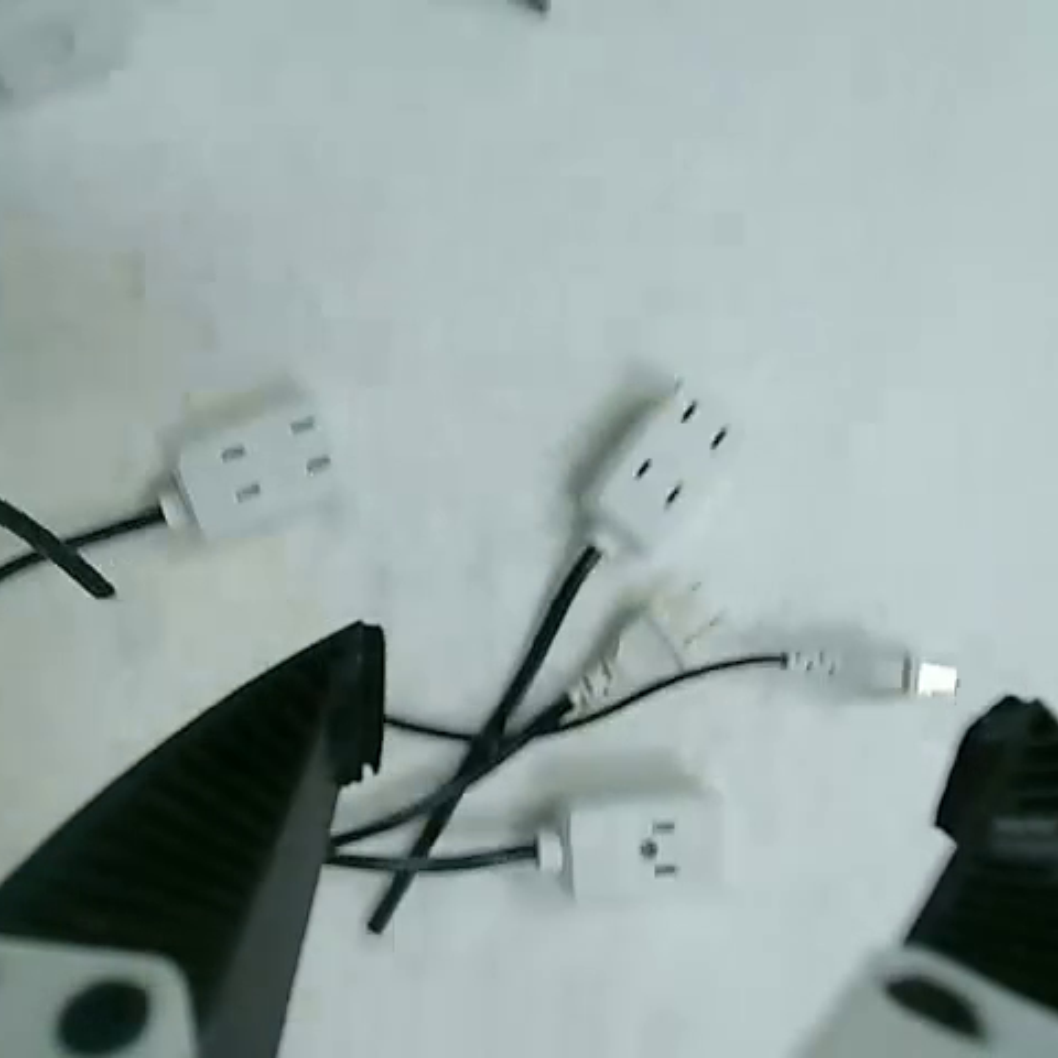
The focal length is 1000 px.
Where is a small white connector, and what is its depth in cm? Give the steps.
Pixel: (655, 483)
Edges: (605, 549), (715, 406)
Size in the image = sqrt((715 - 605)**2 + (549 - 406)**2) = 180 px
True size ~ 5.7 cm
Distance from the camera = focal length * true size / size in the image = 1000 * 5.7 / 180 = 31.7 cm
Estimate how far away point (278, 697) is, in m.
0.113
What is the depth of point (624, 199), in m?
0.337
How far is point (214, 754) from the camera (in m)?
0.103
